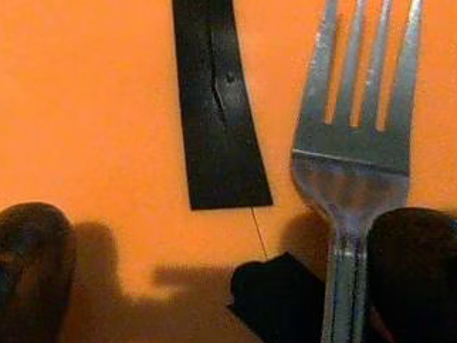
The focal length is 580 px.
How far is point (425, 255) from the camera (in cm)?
8.1
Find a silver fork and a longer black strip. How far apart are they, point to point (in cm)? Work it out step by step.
Silver fork: pixel (349, 170), depth ≈ 11.3 cm
Longer black strip: pixel (226, 172), depth ≈ 11.9 cm
Difference in the image plane ≈ 2.4 cm
Depth difference = 11.9 - 11.3 = 0.6 cm
Straight-line distance = √(difference in the image plane² + depth difference²) = √(2.4² + 0.6²) = 2.5 cm
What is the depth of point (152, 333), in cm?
10.4
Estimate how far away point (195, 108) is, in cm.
12.7
